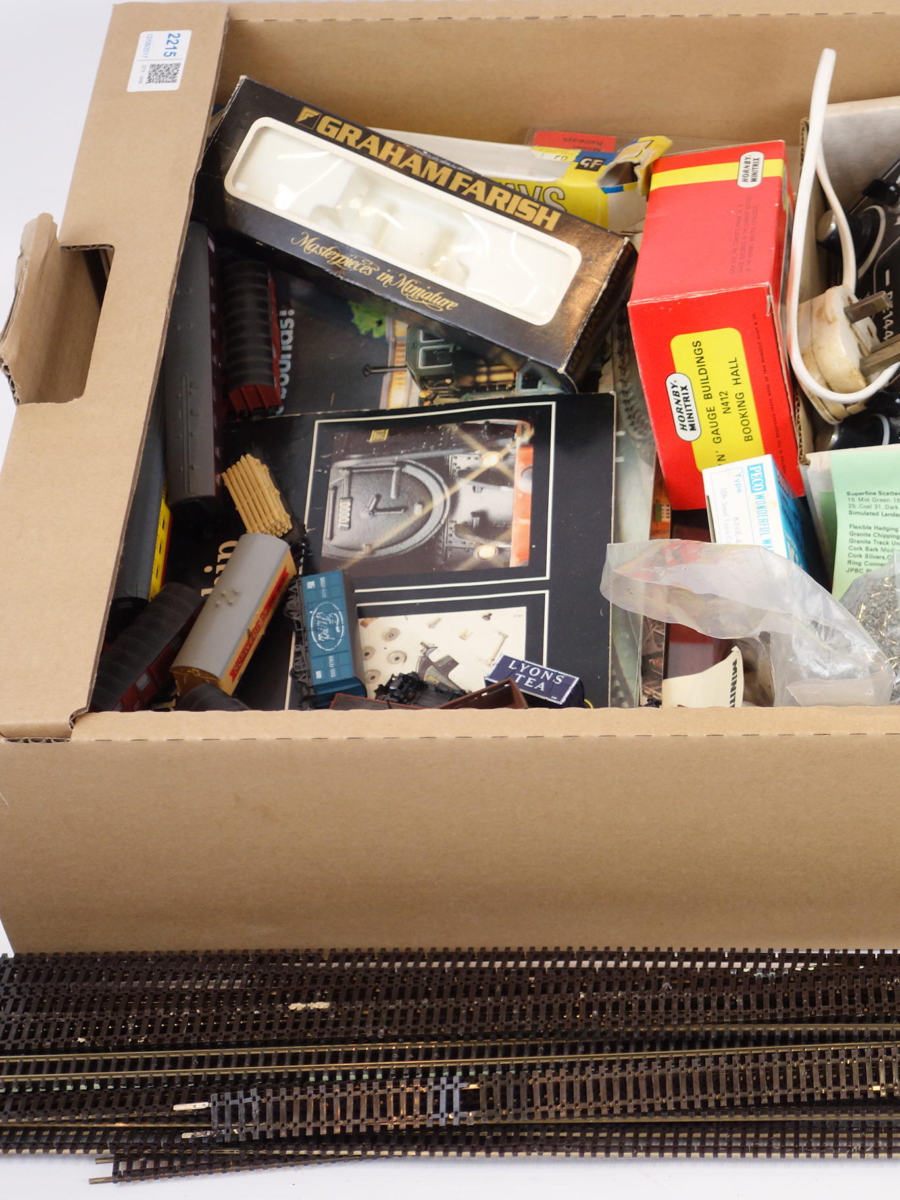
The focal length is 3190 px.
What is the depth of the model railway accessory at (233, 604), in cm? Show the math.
Edge pixels: (268, 534), (184, 694)
Real span ~ 7.0 cm
Apparent span = sqrt((268 - 184)**2 + (694 - 534)**2) = 181 px
Distance = focal length * real span / apparent span = 3190 * 7.0 / 181 = 123.4 cm
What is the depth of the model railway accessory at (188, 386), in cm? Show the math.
Edge pixels: (190, 224), (193, 510)
Real span ~ 11.2 cm
Apparent span = sqrt((193 - 190)**2 + (510 - 224)**2) = 286 px
Distance = focal length * real span / apparent span = 3190 * 11.2 / 286 = 124.9 cm
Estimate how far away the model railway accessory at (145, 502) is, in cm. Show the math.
Edge pixels: (159, 390), (107, 643)
Real span ~ 9.9 cm
Apparent span = sqrt((159 - 107)**2 + (643 - 390)**2) = 258 px
Distance = focal length * real span / apparent span = 3190 * 9.9 / 258 = 122.4 cm
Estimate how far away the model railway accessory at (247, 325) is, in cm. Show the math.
Edge pixels: (246, 258), (253, 411)
Real span ~ 6.3 cm
Apparent span = sqrt((253 - 246)**2 + (411 - 258)**2) = 153 px
Distance = focal length * real span / apparent span = 3190 * 6.3 / 153 = 131.4 cm
